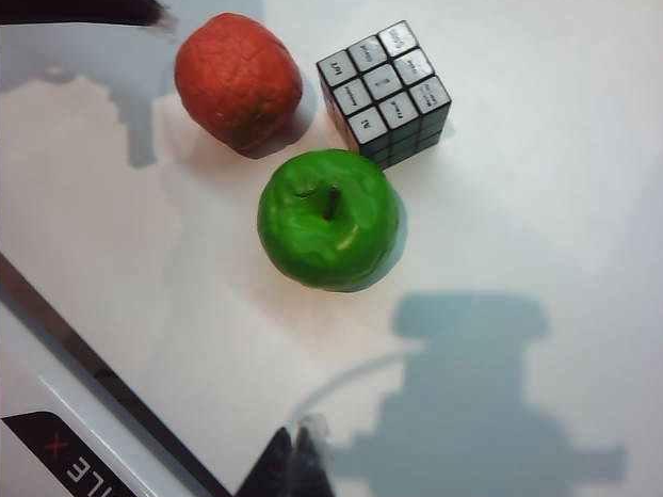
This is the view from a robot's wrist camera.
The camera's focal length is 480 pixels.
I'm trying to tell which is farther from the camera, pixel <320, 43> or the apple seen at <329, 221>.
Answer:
Pixel <320, 43>.
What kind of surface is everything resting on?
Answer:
A smooth white surface
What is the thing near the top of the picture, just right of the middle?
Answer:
It is a puzzle cube with words printed on its pale squares.
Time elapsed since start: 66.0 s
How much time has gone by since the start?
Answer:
66.0 seconds have gone by since the start.
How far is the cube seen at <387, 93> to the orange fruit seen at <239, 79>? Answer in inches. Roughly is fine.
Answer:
3 inches.
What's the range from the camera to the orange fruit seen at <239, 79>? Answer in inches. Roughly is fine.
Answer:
10 inches.
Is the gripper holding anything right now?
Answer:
No, the gripper doesn't appear to be holding anything.
